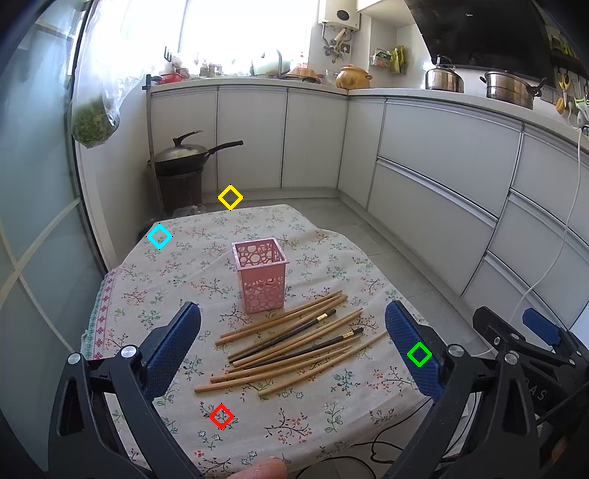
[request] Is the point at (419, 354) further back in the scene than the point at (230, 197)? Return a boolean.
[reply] false
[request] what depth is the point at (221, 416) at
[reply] 20.8 centimetres
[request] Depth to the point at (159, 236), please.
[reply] 52.6 centimetres
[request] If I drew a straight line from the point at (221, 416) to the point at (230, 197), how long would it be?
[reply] 131.2 centimetres
